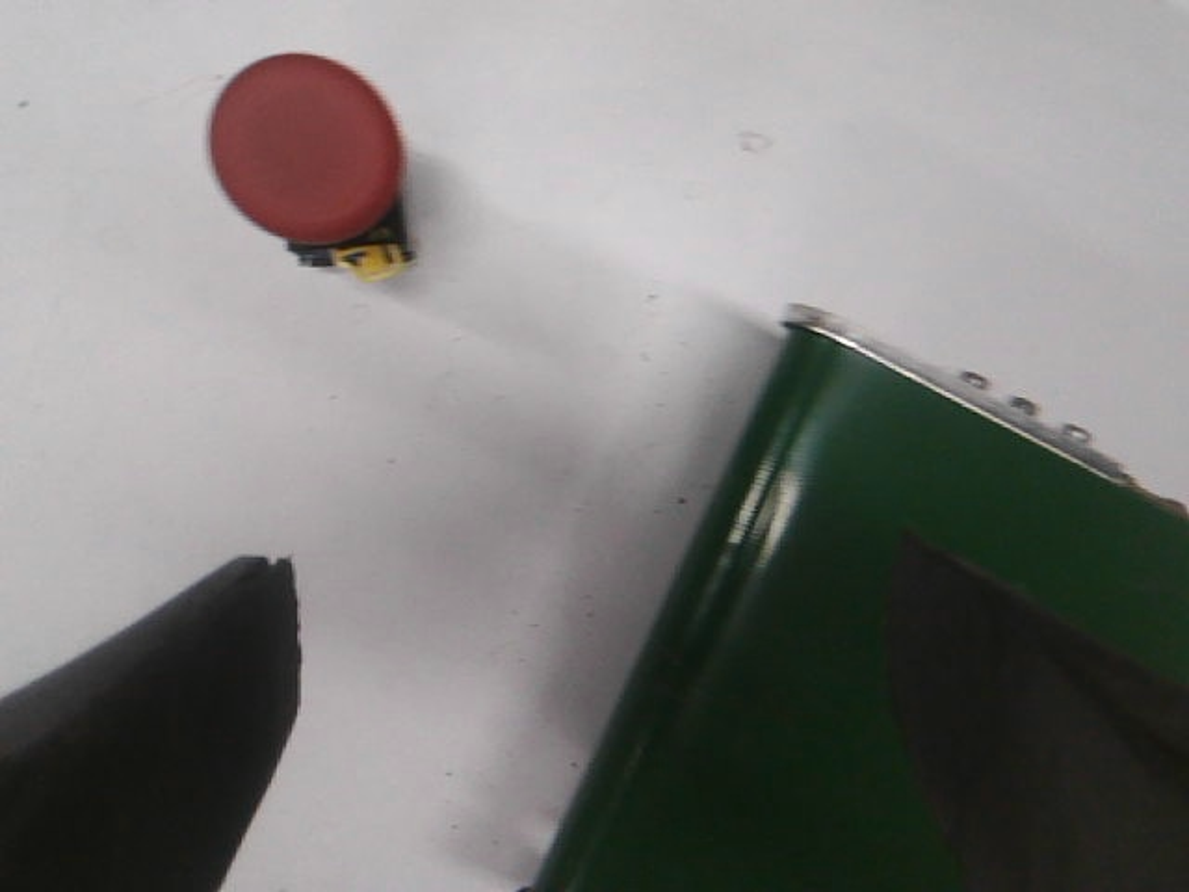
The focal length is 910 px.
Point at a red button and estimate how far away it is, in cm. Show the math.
Pixel: (307, 153)
Edges: (235, 78), (377, 219)
Span in the image = sqrt((377 - 235)^2 + (219 - 78)^2) = 200 px
True span ≈ 3.9 cm
Distance from the camera = focal length * true span / span in the image = 910 * 3.9 / 200 = 17.7 cm
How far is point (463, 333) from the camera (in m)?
0.264
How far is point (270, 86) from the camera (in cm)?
18.4
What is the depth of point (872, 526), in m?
0.208
